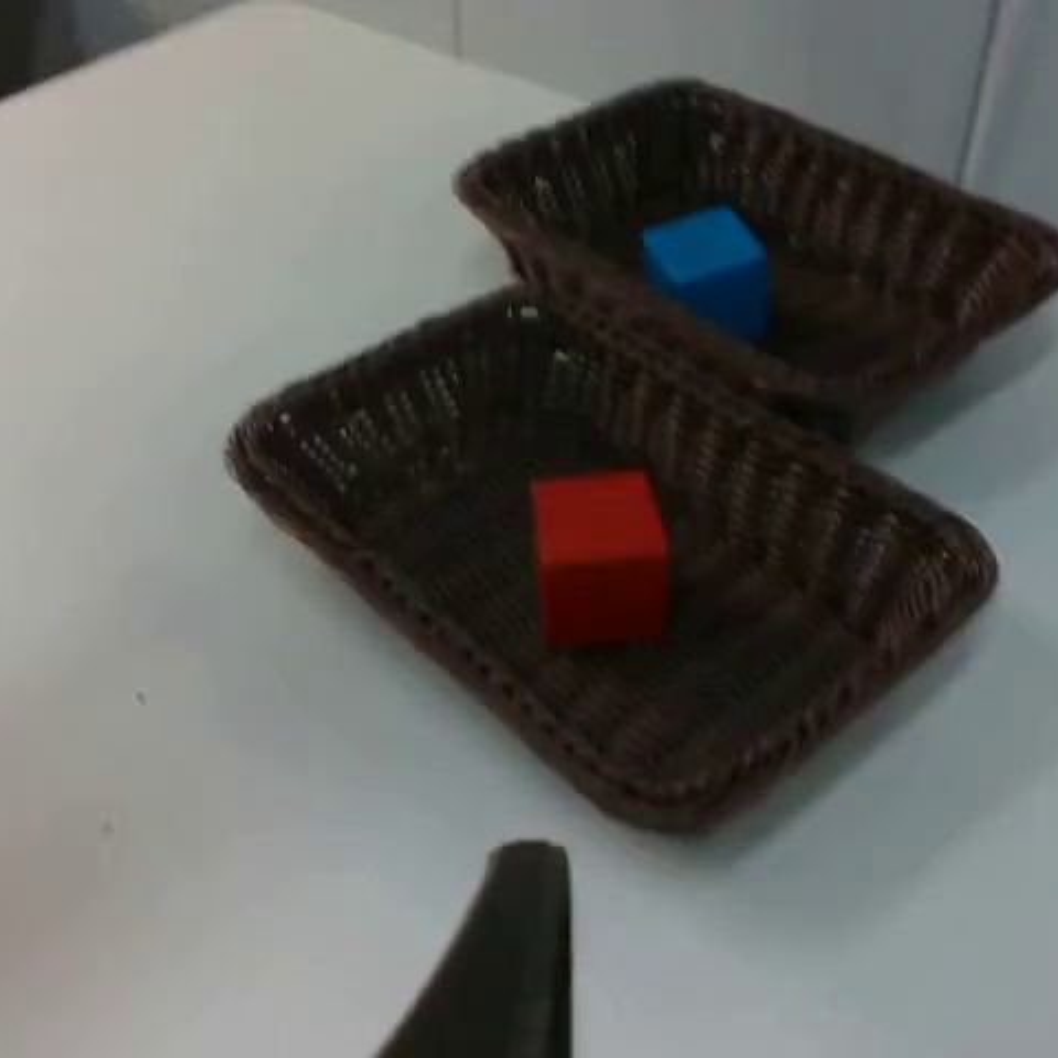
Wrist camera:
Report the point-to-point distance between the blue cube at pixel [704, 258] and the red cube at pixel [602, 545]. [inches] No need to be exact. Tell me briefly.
8 inches or so.

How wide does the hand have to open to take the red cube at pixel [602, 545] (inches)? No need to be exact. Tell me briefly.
roughly 2 inches

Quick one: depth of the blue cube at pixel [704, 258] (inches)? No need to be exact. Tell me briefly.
Its depth is about 26 inches.

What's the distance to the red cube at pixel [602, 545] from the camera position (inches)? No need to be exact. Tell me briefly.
About 20 inches from the camera.

